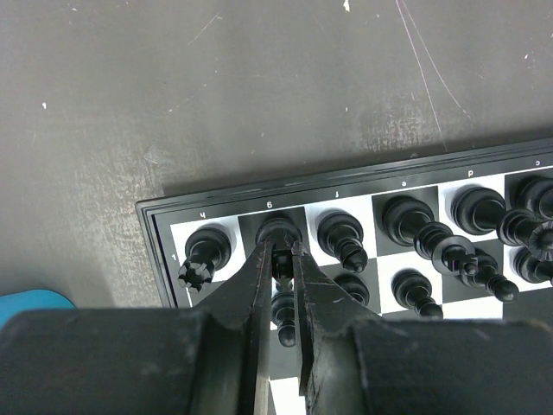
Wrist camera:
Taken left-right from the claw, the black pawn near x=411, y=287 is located three inches to the right.
